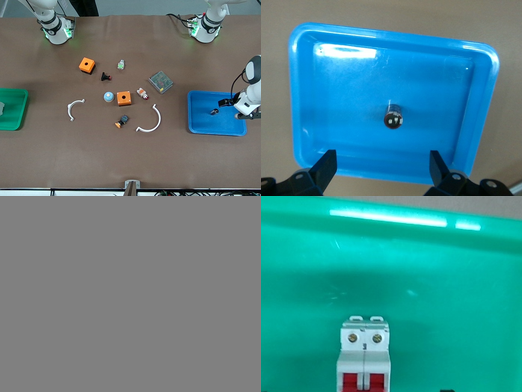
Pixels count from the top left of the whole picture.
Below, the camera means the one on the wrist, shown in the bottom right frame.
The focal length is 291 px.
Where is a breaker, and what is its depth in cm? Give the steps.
Position in the image: (364, 372)
Opposite edges: (336, 370), (389, 372)
Span in pixels = sqrt((389 - 336)^2 + (372 - 370)^2) = 53 px
Real span: about 3.6 cm
Depth = focal length * real span / span in pixels = 291 * 3.6 / 53 = 19.8 cm
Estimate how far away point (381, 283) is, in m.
0.251
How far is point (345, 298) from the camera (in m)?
0.253
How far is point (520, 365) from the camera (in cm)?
25.8
